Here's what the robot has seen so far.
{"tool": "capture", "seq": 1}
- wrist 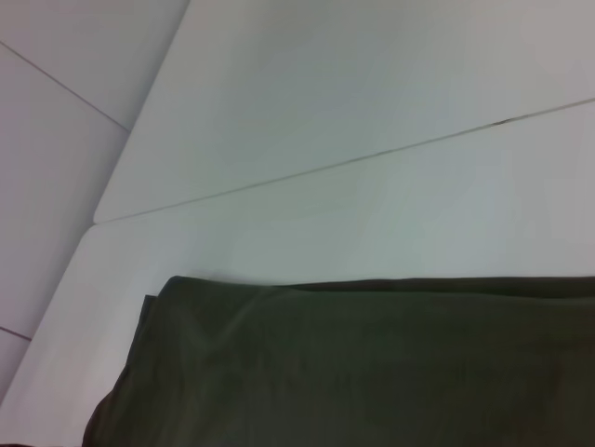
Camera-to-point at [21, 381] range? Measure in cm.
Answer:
About 82 cm.
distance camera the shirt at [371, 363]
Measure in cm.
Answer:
Estimated at 40 cm.
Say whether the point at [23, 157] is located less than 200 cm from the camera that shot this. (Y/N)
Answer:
Y
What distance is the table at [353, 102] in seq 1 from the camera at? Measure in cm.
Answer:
Its depth is about 59 cm.
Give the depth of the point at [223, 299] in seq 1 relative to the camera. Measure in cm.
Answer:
That's 57 cm.
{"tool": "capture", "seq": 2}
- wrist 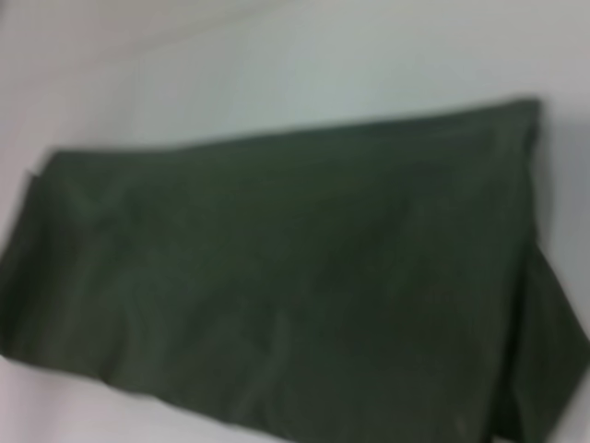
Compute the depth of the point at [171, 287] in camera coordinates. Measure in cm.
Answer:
The point at [171, 287] sits about 43 cm away.
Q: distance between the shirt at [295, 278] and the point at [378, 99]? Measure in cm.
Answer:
14 cm
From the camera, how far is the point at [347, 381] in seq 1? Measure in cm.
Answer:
The point at [347, 381] in seq 1 sits about 41 cm away.
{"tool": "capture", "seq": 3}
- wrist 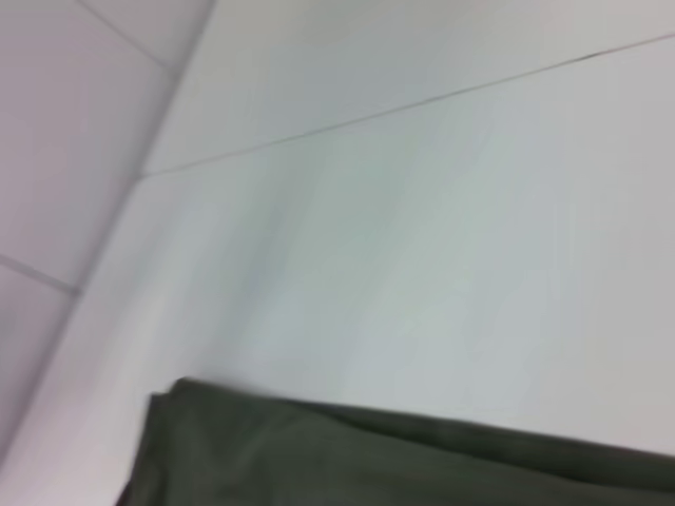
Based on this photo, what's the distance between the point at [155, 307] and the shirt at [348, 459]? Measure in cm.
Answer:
~39 cm
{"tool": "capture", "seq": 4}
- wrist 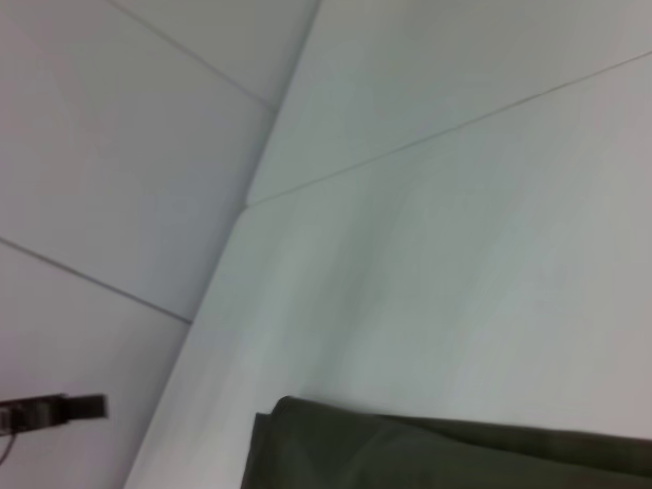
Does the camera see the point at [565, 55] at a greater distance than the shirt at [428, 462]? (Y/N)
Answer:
Y
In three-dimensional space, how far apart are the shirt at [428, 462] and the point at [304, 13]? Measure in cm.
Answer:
roughly 95 cm
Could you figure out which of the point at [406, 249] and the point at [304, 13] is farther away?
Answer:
The point at [304, 13] is further away.
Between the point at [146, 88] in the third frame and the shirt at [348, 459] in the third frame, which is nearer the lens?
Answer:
The shirt at [348, 459] in the third frame sits closer.
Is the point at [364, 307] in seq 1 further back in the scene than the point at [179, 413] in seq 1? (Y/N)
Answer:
N
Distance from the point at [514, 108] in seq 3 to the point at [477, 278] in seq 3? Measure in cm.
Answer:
roughly 14 cm
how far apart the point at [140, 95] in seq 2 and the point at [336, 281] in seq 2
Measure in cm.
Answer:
Looks like 34 cm.
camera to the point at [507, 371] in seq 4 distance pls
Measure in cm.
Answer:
The camera is 42 cm from the point at [507, 371] in seq 4.
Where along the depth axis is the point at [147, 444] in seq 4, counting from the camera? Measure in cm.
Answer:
The point at [147, 444] in seq 4 sits about 90 cm away.
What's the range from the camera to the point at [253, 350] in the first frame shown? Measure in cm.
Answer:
It's 50 cm away.
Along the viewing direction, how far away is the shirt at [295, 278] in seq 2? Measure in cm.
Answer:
I'd say 37 cm.
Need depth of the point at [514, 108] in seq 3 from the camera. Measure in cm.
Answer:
The depth is 48 cm.
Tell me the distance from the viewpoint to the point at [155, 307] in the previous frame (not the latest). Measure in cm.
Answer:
The point at [155, 307] in the previous frame (not the latest) sits about 74 cm away.
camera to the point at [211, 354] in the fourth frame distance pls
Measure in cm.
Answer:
85 cm from the camera.
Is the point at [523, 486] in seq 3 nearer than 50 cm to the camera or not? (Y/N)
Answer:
Y
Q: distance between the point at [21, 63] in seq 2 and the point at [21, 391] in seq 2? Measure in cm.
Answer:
About 49 cm.
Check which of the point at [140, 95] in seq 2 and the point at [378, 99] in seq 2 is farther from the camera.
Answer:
The point at [140, 95] in seq 2.
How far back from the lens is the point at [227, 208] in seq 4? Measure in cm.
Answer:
106 cm from the camera.
